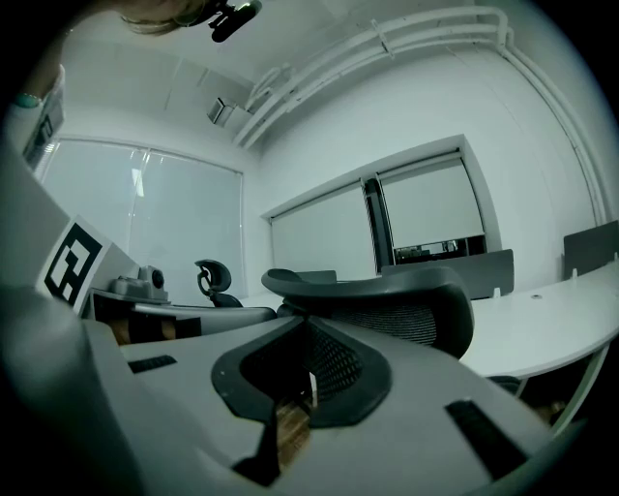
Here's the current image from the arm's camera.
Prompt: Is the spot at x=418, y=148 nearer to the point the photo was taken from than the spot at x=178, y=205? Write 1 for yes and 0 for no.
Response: 1

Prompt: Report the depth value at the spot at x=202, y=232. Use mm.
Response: Somewhere near 1302 millimetres.

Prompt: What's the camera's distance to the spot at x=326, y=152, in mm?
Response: Close to 1199 millimetres.

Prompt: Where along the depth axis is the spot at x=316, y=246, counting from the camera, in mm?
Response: That's 1426 millimetres.

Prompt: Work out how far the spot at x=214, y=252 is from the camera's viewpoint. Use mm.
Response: Close to 1367 millimetres.

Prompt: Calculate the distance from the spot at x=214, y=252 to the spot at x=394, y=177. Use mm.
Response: approx 1808 millimetres

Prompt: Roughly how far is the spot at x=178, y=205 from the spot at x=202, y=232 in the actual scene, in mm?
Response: About 365 millimetres apart.

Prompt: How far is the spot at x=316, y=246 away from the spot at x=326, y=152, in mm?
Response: Around 891 millimetres.

